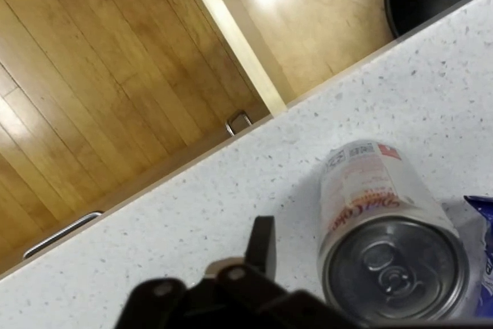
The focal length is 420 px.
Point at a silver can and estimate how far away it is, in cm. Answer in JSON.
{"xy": [392, 257], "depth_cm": 15.6}
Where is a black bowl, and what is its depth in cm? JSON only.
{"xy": [415, 1], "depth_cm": 31.8}
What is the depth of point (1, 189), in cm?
120.9
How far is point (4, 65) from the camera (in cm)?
109.5
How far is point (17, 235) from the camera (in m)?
1.253
